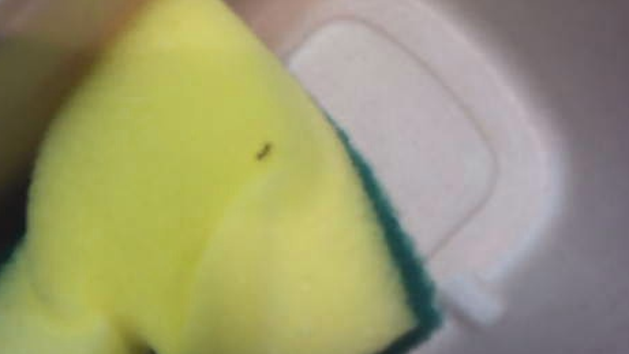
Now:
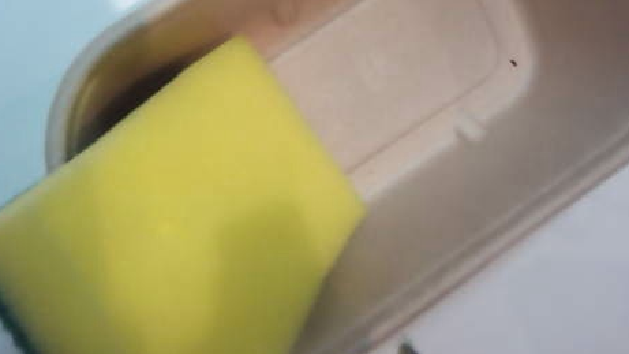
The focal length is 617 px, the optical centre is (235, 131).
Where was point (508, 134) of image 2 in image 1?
[544, 299]
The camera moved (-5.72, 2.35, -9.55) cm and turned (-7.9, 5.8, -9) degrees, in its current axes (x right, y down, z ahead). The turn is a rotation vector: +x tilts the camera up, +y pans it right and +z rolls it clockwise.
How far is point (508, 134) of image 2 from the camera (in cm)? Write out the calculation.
In image 1: (544, 299)
Lens distortion: small
With the camera's turn undone = (544, 299) rotated by (7.9, -5.8, 9) degrees = (440, 244)
Parallax in y = 244 − 134 = 110 px
Pixels from centre = 244 − 131 = 113 px
Depth = (focal length × move down − pixels from centre × move ahead) / parallax = (617 × 2.35 − 113 × (-9.55)) / 110 = (1449.95 − (-1079.15)) / 110 = 2529.1 / 110 = 23.0 cm
